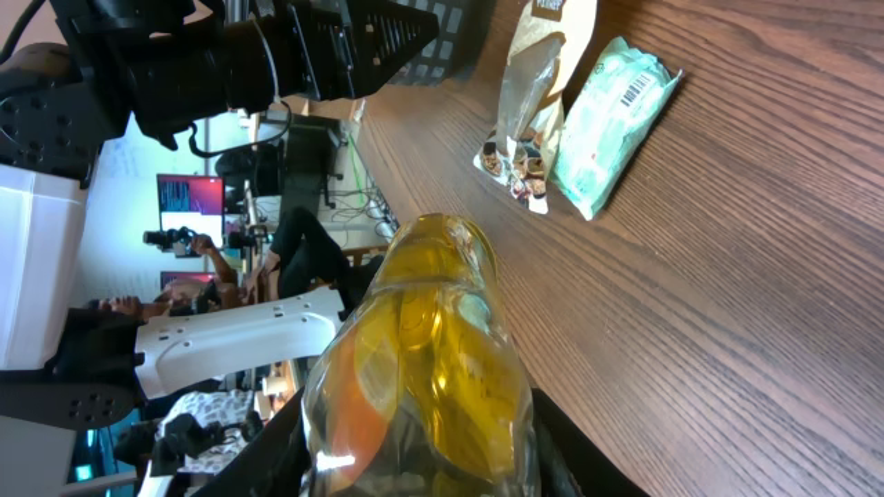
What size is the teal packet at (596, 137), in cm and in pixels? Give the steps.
Real span ≈ 12.3 cm
Endpoints: (564, 192), (647, 54)
Apparent span = sqrt((647 - 564)^2 + (192 - 54)^2) = 161 px
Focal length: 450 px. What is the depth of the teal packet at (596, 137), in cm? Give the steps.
Depth = focal length * real span / apparent span = 450 * 12.3 / 161 = 34.4 cm
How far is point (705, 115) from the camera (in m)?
0.307
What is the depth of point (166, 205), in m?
2.731
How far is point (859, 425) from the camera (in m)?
0.234
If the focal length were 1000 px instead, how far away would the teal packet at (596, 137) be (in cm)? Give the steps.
Depth = focal length * real span / apparent span = 1000 * 12.3 / 161 = 76.4 cm
